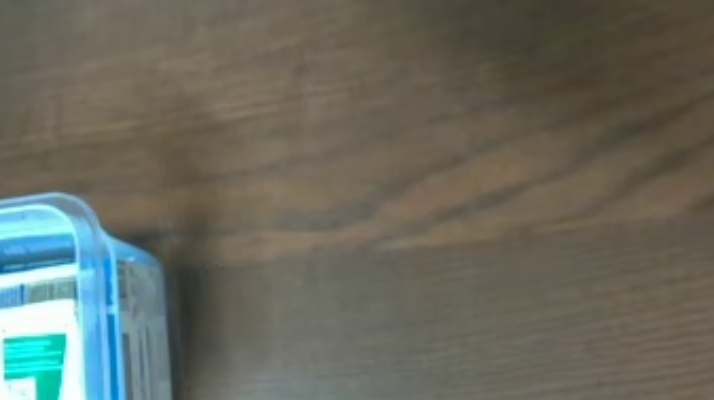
Prompt: What distance separates the surface at (378, 83) from the camera? I need it in cm.
Response: In this image, the depth of the surface at (378, 83) is roughly 35.4 cm.

Prompt: How much distance separates the camera from the surface at (579, 352)? I need it in cm.
Response: In this image, the depth of the surface at (579, 352) is roughly 31.6 cm.

Prompt: Give me the range from the camera to the surface at (320, 373). I need it in cm.
Response: In camera coordinates, the surface at (320, 373) has a depth of 32.8 cm.

Prompt: How far back from the lens is the surface at (554, 248)? I need it in cm.
Response: From where the picture was taken, the surface at (554, 248) is about 32.6 cm away.

Prompt: Please tell me the depth of the surface at (87, 354) as seen from the camera. I need it in cm.
Response: The z-distance from the camera to the surface at (87, 354) is 26.9 cm.

Prompt: distance from camera to the surface at (56, 170)? I need it in cm.
Response: The distance between the lens and the surface at (56, 170) is 36.8 cm.

Prompt: Between the surface at (320, 373) and the surface at (276, 261), how far is it? I need it in cm.
Response: Straight-line distance, the surface at (276, 261) to the surface at (320, 373): 5.9 cm.

Prompt: distance camera the surface at (276, 261)
I need it in cm.
Response: Relative to the camera, the surface at (276, 261) sits at a depth of 34.2 cm.

